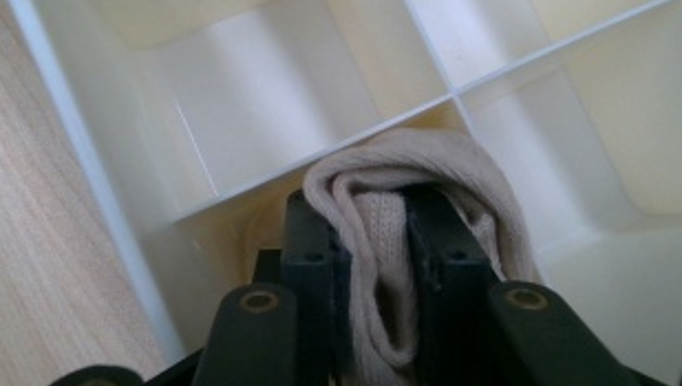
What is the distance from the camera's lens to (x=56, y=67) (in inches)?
2.57

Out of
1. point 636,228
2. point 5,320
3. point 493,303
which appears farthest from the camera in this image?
point 636,228

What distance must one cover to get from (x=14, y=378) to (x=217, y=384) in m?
0.11

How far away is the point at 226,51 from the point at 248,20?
0.01 m

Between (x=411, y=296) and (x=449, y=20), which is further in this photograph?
(x=449, y=20)

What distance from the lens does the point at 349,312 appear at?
0.08 meters

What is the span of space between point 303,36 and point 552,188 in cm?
9.3

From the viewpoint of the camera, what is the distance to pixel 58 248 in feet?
0.44

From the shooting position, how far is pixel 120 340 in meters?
0.14

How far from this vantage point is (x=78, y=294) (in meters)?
0.13

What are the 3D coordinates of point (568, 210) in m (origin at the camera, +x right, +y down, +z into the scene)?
(0.073, 0.006, 0.157)

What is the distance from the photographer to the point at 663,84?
135 mm

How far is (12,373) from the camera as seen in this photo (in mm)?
130

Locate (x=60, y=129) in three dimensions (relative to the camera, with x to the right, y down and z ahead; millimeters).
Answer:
(-83, -19, 139)

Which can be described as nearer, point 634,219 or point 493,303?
point 493,303

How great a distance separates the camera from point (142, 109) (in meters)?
0.13

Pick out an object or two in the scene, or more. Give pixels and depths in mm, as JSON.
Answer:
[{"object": "folded beige sock", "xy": [385, 256], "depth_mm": 83}, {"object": "white divided tray", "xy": [76, 124], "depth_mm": 65}]

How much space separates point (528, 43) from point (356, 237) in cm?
11.2
